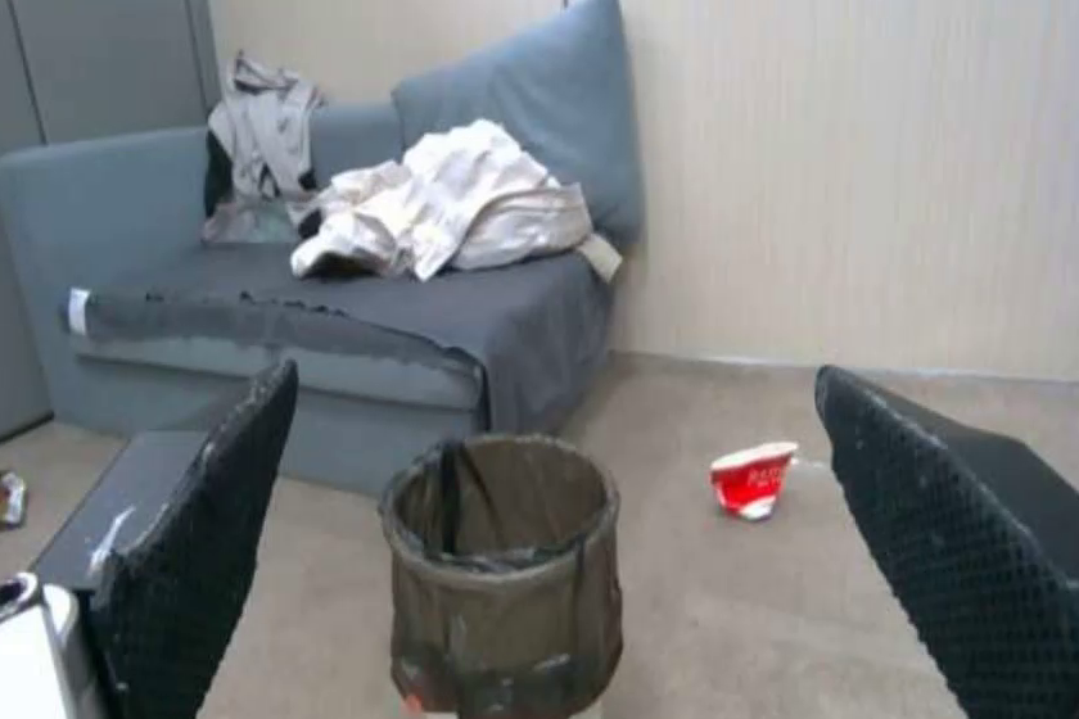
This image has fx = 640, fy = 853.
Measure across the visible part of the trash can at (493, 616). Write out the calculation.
Actual size ≈ 23.2 cm
Edges: (392, 620), (622, 613)
Size in the image = √((622 - 392)² + (620 - 613)²) = 230 px
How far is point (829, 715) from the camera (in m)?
0.73
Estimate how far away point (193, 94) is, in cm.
208.8
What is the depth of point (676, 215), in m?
1.57
